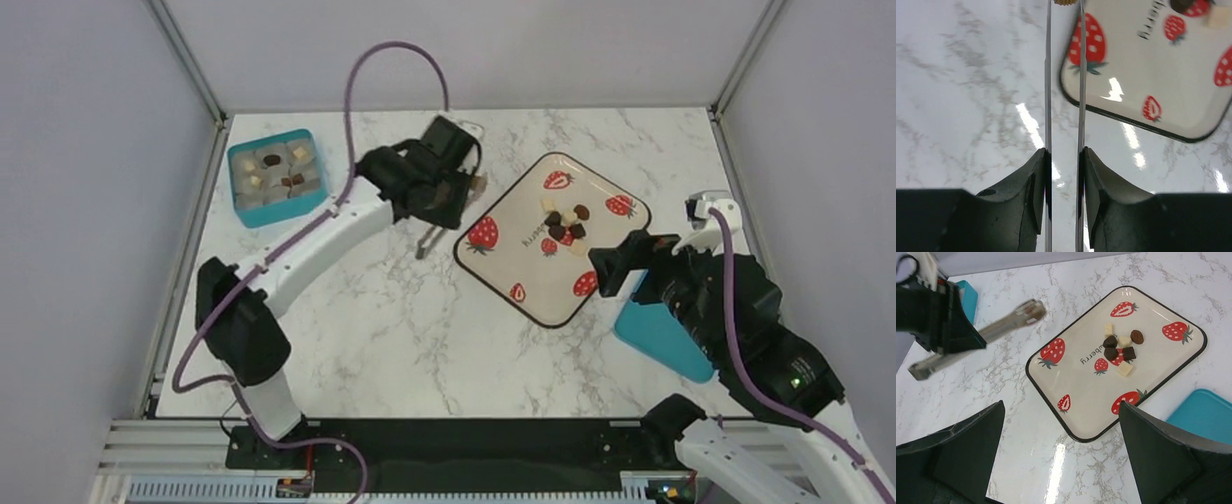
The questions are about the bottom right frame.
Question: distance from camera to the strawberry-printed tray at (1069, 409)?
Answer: The camera is 45.7 cm from the strawberry-printed tray at (1069, 409).

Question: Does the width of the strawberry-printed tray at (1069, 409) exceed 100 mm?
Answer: yes

